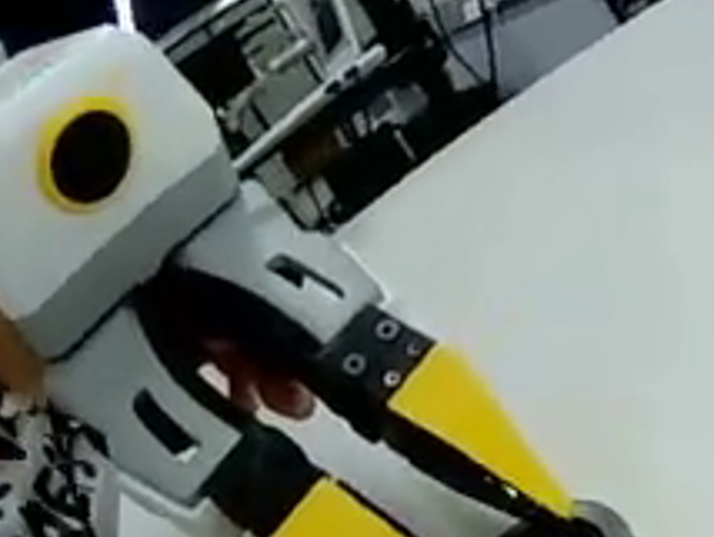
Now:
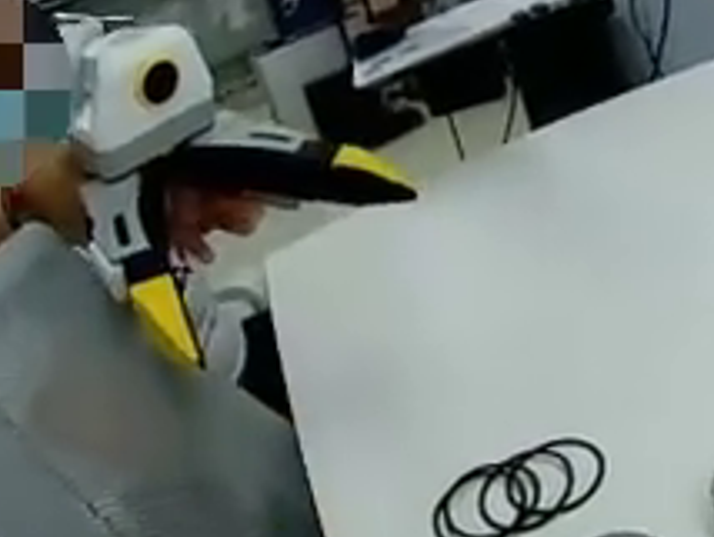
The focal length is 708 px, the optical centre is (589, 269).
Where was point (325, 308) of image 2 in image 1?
hidden
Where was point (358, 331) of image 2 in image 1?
hidden
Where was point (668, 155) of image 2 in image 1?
[495, 180]
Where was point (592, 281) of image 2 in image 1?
hidden
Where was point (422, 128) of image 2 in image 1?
hidden
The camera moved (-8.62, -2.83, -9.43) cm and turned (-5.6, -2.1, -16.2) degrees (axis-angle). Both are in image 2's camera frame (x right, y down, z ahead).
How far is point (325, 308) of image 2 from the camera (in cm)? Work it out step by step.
In image 1: hidden, so can't triangulate
Depth by eye ~ 49.5 cm
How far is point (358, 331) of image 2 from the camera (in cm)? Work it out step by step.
In image 1: hidden, so can't triangulate
Depth by eye ~ 45.0 cm
